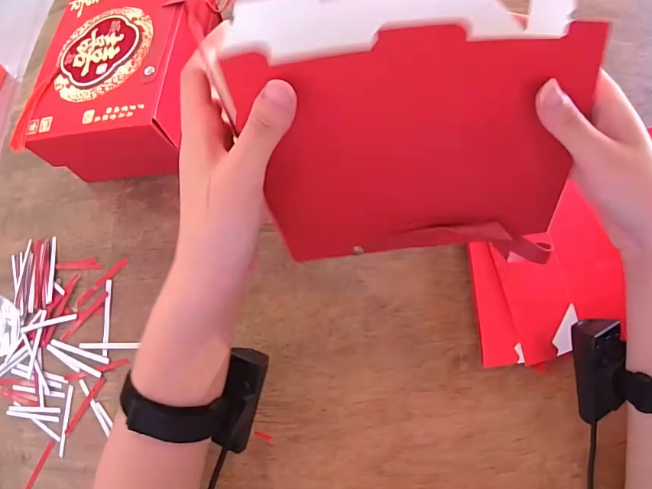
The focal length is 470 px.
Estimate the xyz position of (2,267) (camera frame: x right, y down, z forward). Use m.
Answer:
(-0.332, 0.019, 0.400)

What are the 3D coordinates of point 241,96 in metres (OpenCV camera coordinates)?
(-0.037, -0.064, 0.195)

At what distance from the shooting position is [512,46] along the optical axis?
175mm

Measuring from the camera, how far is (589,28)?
168 mm

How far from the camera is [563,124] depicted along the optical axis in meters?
0.191

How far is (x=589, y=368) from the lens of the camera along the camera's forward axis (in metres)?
0.271

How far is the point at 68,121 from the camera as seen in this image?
0.307 m

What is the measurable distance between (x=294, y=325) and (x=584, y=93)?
0.264 meters

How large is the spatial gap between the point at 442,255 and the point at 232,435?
21.3cm

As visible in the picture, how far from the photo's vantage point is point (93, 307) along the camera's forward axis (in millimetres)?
379

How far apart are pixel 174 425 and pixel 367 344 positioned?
16.4 cm

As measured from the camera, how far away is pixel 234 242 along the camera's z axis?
0.216m

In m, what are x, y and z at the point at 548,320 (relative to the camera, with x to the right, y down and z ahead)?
(0.174, 0.057, 0.335)

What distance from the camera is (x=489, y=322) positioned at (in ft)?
1.116

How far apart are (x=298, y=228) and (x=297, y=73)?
0.119 m

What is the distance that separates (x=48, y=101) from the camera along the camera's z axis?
31.5cm
